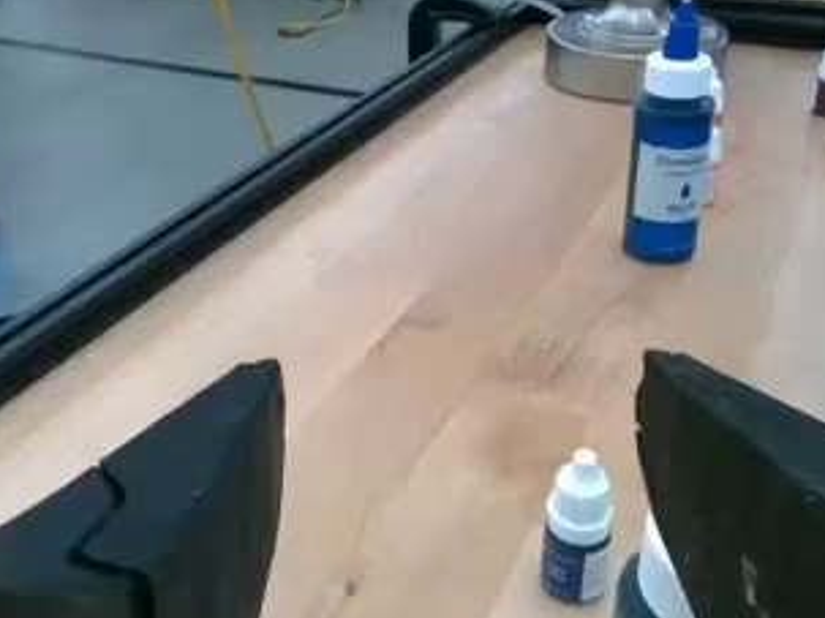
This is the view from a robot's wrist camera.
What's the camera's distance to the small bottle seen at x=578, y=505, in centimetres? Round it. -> About 23 cm.
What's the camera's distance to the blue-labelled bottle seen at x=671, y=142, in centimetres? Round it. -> About 38 cm.
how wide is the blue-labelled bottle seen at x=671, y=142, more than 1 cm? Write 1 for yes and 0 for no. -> 1
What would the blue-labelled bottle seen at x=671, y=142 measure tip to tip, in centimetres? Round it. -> Roughly 11 cm.
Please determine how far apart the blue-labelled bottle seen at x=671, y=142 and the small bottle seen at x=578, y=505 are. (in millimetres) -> Estimated: 202 mm.
